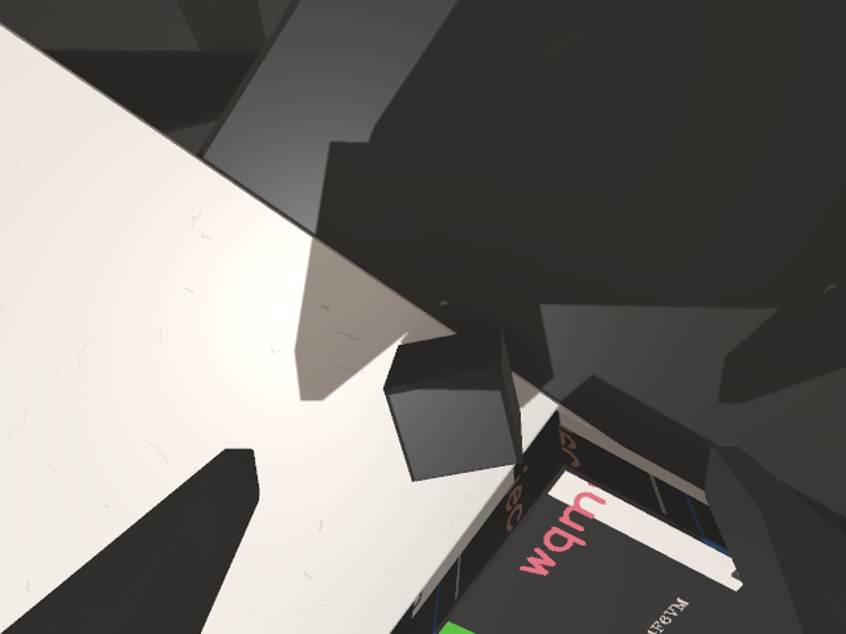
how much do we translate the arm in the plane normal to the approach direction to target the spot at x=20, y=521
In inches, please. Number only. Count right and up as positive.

(-5, -1)

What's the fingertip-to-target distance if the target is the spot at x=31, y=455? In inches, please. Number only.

5

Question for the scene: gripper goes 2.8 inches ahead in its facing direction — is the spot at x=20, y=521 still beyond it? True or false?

False.

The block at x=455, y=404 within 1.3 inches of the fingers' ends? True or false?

True.

